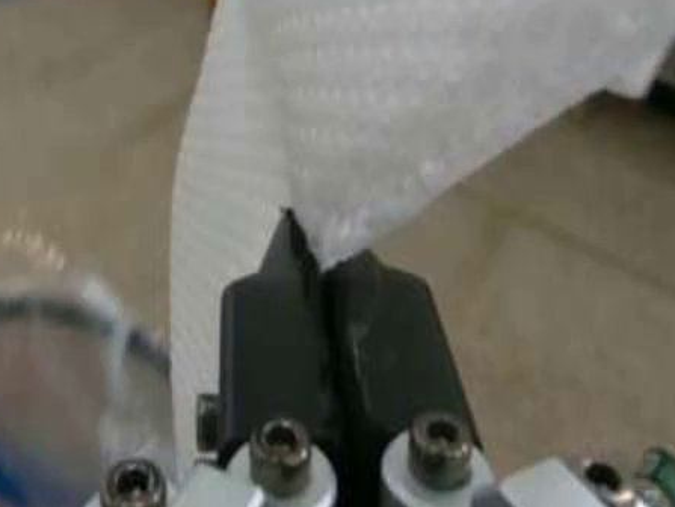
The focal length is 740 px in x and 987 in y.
Quick check: how far is the point at (178, 38) from the point at (184, 35) in centimeters?
=> roughly 2.3cm
How far off is the point at (331, 243) from whoever took this picture in centimeters?
=> roughly 13.1cm
What is the depth value of the point at (597, 187) in centimeters?
=> roughly 153.2cm
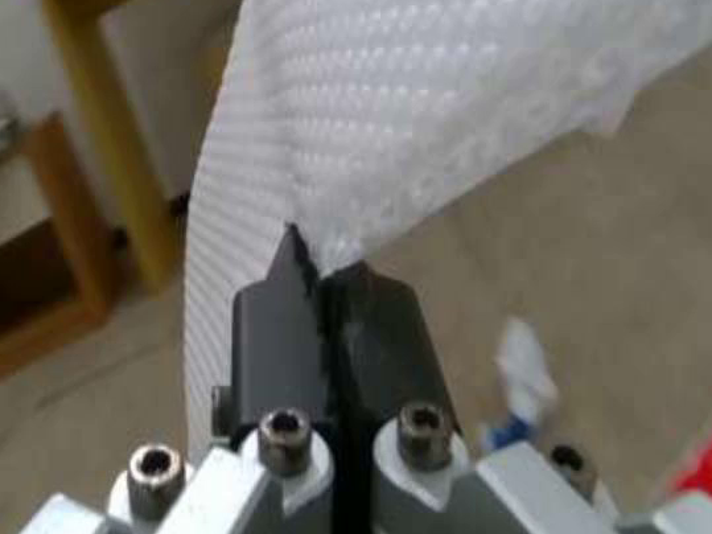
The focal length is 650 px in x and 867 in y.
Quick check: how far is the point at (33, 226) from the point at (31, 247) in centimeters?
=> roughly 5.4cm
How far off is the point at (31, 247) from whoever took this picture in centimeters?
=> roughly 181.0cm
What is the depth value of the point at (667, 131) in centimeters?
=> roughly 140.4cm
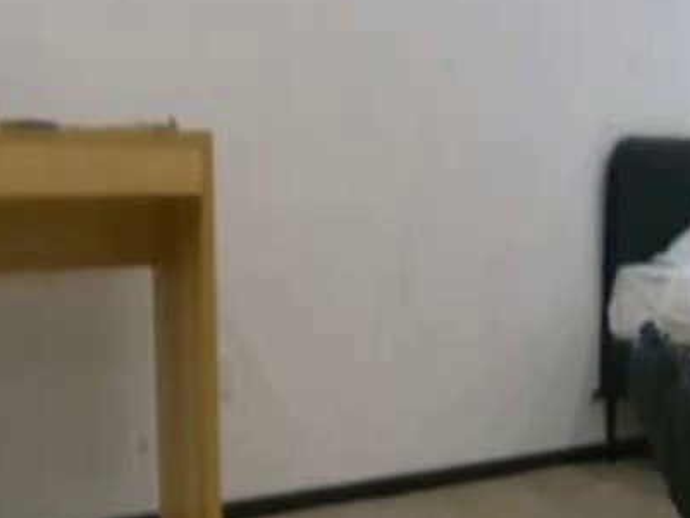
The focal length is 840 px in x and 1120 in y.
Quick check: how far is the point at (61, 381) from the point at (417, 353) in centimeters?
=> roughly 108.9cm
How far off is the point at (370, 413) from whoever took this picture in centimeters?
=> roughly 255.3cm
What is the depth value of the point at (551, 506) in centimeters?
=> roughly 252.0cm
